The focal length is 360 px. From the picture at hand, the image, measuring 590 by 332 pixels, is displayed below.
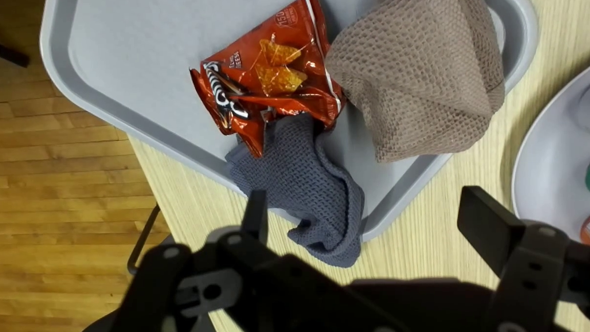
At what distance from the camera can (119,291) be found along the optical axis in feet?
5.491

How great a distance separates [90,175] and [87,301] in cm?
74.3

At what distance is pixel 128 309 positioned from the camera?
0.084 metres

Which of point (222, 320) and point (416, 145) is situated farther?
point (222, 320)

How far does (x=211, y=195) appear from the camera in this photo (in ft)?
1.435

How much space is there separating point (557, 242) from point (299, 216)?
0.281 metres

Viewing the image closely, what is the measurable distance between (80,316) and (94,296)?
0.643 feet

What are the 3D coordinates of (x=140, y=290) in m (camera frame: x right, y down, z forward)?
(-0.039, 0.031, 0.090)

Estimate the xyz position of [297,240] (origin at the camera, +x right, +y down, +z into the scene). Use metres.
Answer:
(0.003, 0.076, 0.365)

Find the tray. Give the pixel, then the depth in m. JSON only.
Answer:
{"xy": [142, 44], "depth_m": 0.361}

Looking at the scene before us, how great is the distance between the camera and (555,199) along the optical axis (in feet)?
1.207

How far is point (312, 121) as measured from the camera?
1.072ft

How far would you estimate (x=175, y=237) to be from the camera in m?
0.478

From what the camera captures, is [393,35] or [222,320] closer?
[393,35]

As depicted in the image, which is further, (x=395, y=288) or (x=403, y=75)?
(x=403, y=75)

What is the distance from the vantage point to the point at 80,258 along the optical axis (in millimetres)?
1604

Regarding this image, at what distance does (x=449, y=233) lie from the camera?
0.411 m

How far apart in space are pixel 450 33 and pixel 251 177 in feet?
0.732
